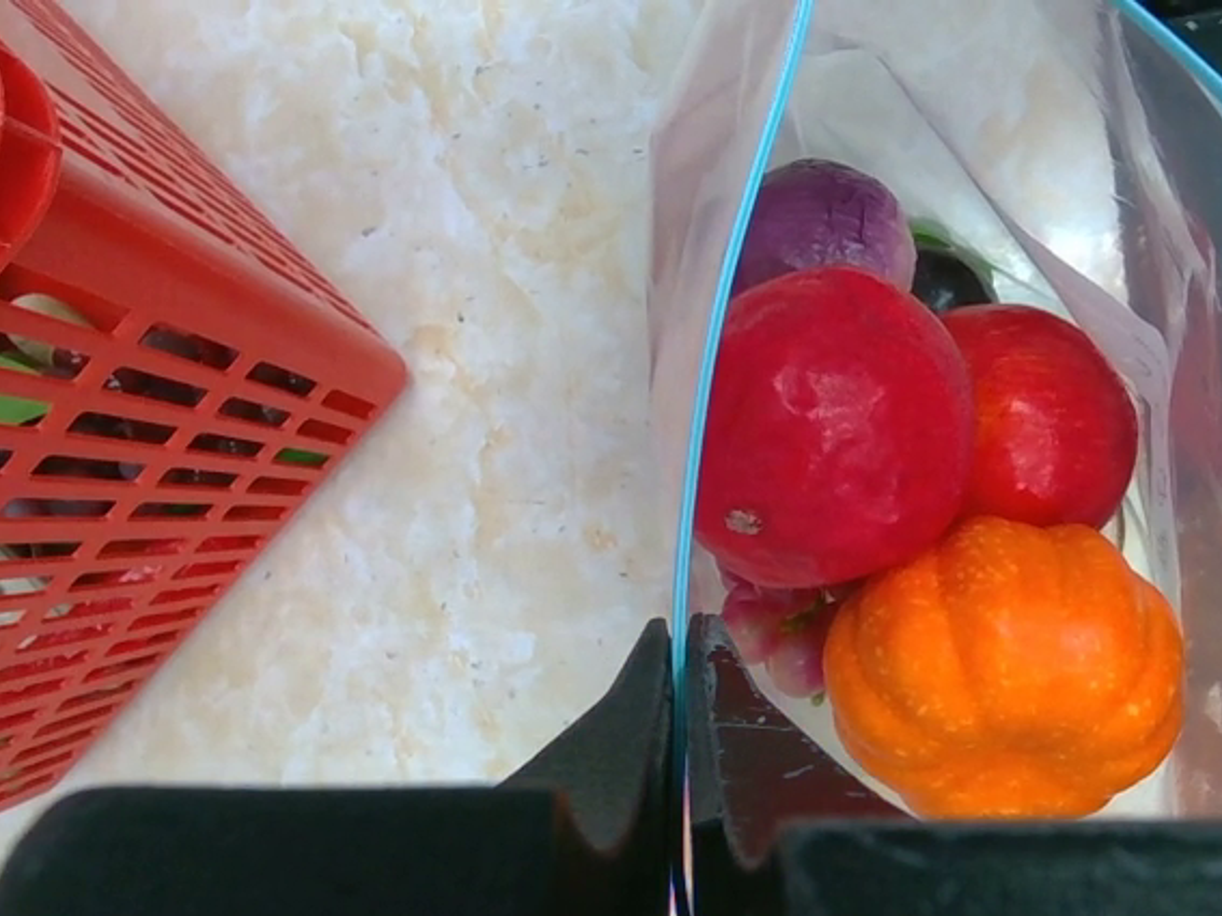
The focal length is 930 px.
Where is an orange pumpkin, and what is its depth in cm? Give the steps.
Position in the image: (1005, 651)
Edge pixels: (824, 668), (1182, 668)
Apparent size = 1182 − 824 = 358 px
Real size ≈ 7.8 cm
Depth = focal length × real size ÷ apparent size = 930 × 7.8 ÷ 358 = 20.3 cm
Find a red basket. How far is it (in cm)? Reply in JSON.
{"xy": [78, 516], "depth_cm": 27.3}
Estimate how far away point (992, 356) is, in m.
0.21
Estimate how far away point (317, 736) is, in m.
0.40
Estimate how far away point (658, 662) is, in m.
0.12
